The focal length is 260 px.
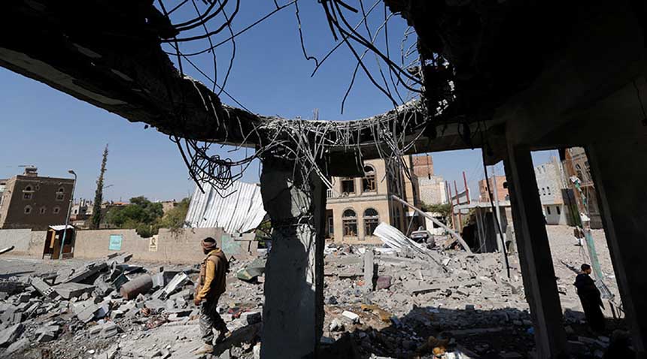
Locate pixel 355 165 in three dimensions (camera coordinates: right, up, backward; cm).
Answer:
(55, 24, -456)

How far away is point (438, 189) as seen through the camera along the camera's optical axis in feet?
132

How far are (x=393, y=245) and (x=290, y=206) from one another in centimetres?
1151

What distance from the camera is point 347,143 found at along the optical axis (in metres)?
3.47

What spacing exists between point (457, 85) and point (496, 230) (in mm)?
14868

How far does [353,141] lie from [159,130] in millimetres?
2370

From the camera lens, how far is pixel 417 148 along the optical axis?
4195 mm

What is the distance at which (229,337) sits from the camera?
482 cm

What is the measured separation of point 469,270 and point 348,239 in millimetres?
13221

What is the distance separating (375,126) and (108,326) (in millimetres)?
7056

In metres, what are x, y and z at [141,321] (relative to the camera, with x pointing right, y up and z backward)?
(-4.42, -3.43, -6.39)

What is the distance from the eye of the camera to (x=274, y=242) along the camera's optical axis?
4.00 m

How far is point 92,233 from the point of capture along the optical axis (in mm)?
19078

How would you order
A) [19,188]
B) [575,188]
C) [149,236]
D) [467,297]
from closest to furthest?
1. [467,297]
2. [575,188]
3. [149,236]
4. [19,188]

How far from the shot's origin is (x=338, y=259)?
11.7m

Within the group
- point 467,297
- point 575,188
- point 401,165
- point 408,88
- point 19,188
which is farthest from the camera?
point 19,188

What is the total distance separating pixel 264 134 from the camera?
12.1 ft

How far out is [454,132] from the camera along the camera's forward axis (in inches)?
146

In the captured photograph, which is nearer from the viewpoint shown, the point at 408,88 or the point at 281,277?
the point at 408,88

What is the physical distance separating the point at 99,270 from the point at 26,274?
664 cm

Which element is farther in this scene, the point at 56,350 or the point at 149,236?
the point at 149,236

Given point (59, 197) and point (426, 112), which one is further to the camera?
point (59, 197)

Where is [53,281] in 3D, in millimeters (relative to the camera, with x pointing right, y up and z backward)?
(-9152, -3450, -8930)
